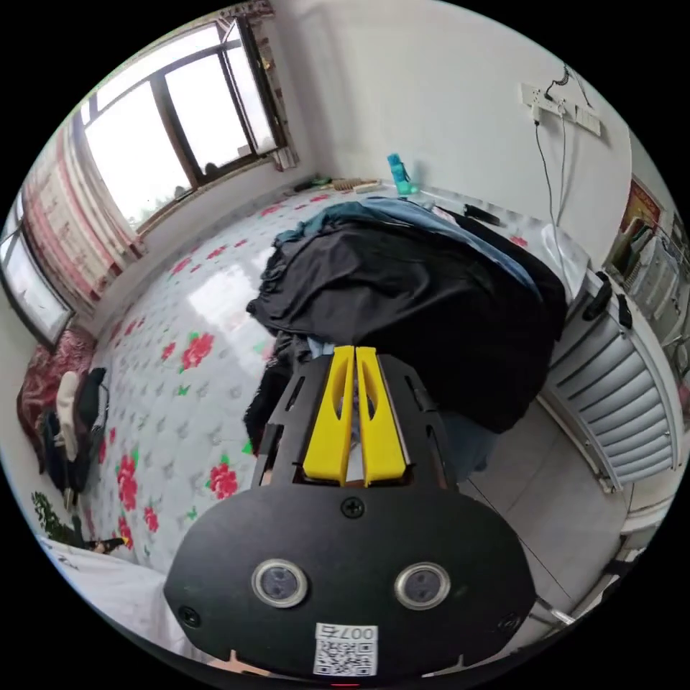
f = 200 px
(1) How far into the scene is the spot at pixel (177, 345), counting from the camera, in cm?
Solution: I'd say 51.0 centimeters.
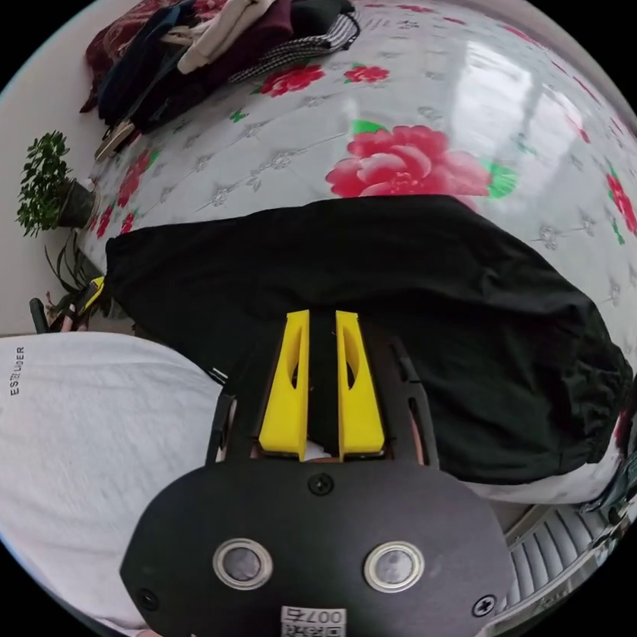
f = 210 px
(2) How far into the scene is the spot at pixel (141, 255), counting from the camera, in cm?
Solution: I'd say 30.0 centimeters.
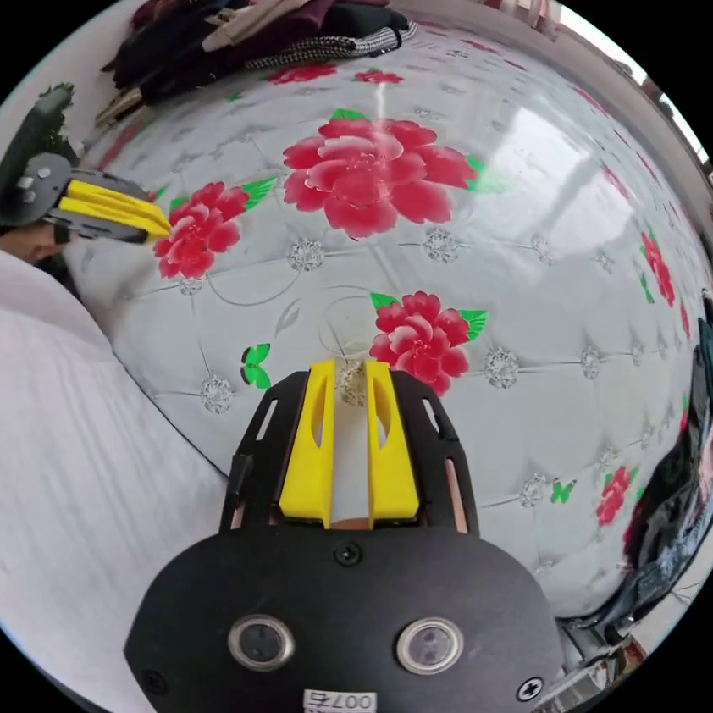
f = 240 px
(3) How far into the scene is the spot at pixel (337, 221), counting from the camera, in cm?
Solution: I'd say 17.3 centimeters.
